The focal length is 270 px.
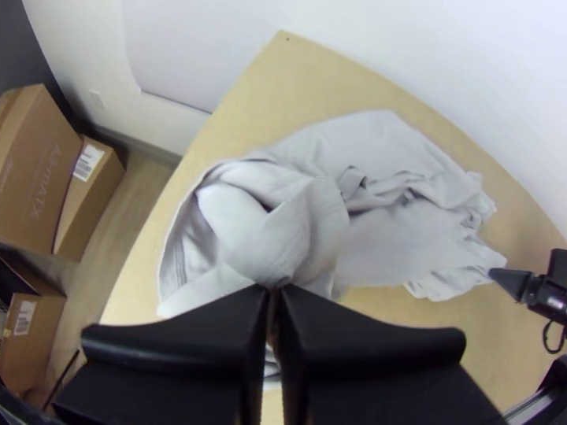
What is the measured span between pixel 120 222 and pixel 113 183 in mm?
178

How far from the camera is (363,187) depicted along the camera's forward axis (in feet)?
0.967

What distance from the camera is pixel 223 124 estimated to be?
331 mm

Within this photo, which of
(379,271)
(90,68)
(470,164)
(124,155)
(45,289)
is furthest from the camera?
(124,155)

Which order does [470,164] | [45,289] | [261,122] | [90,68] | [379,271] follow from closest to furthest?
[379,271] < [261,122] < [470,164] < [90,68] < [45,289]

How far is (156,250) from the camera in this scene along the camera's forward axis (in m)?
0.261

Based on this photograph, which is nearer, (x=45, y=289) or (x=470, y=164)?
(x=470, y=164)

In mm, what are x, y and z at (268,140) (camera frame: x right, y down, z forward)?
(-19, -92, 338)

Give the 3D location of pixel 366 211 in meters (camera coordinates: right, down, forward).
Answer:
(0.091, -0.001, 0.289)

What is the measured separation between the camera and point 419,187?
304mm

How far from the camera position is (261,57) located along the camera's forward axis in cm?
39.4

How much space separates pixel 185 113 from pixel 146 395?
888mm

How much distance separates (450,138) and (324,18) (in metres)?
0.328

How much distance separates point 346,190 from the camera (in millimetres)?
286

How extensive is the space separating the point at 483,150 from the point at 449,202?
0.325 m

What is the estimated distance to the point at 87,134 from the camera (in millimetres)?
1081

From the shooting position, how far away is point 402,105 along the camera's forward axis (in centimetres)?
43.8

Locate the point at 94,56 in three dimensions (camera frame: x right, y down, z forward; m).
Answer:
(-0.603, -0.511, 0.608)

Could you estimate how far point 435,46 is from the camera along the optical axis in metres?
0.357

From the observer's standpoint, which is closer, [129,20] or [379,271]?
[379,271]

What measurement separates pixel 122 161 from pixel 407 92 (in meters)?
1.224

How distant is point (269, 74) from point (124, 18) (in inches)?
18.23
